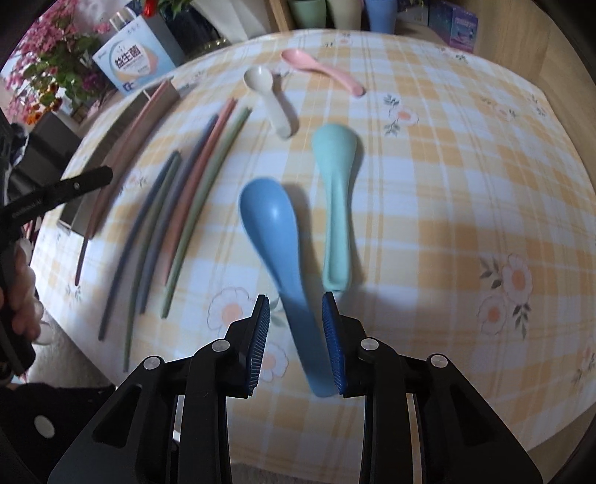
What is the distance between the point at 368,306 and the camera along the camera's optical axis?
5.17 inches

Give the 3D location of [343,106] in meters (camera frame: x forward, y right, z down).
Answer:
(0.195, 0.049, -0.140)

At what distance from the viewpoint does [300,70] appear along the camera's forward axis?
0.238 m

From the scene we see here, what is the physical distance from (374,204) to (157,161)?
0.249 meters

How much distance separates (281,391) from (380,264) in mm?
103

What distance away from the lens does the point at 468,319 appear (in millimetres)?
112

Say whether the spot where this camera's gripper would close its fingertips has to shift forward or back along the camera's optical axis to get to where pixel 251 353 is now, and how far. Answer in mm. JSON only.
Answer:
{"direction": "back", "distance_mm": 54}

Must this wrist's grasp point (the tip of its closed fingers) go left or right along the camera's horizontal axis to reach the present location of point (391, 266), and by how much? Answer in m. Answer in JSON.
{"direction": "right", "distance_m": 0.061}

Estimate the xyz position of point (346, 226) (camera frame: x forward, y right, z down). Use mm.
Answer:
(146, 34, -14)

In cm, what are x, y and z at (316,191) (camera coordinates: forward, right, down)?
(16.6, 1.7, -4.1)

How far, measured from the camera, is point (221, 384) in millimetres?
60

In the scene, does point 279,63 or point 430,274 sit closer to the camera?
point 430,274

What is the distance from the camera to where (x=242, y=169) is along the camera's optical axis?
0.189 m

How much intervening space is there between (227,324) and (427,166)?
0.192m

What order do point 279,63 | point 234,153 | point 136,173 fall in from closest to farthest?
point 234,153 < point 136,173 < point 279,63

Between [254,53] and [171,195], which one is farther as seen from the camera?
[254,53]

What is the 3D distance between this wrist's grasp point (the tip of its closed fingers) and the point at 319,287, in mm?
22

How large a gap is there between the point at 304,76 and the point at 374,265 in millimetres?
247

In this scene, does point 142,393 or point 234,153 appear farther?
point 234,153

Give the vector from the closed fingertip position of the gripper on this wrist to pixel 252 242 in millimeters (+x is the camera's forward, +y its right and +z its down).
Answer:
(17, -28, -40)

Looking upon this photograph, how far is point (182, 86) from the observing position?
1.017 feet

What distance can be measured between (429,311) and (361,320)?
45 mm

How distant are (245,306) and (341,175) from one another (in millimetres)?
111

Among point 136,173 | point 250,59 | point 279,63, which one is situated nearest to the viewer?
point 136,173

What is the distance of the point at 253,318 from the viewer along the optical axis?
3.79 inches

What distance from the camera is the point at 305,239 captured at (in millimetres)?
155

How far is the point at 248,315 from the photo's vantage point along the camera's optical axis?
0.476ft
